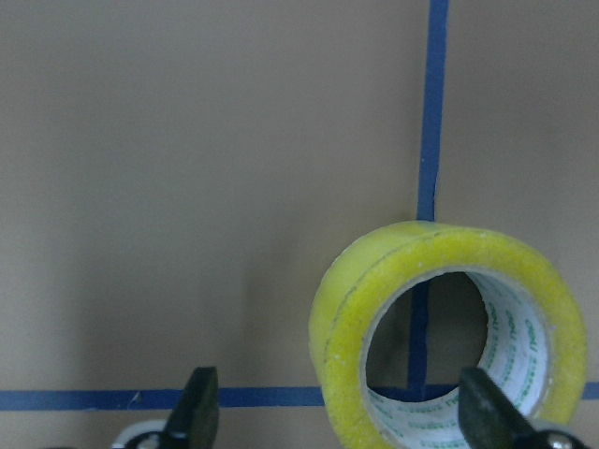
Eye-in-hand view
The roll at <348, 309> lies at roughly 14.0 cm from the camera.
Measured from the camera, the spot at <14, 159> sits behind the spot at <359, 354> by 2.8 cm.
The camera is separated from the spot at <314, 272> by 18.3 cm.
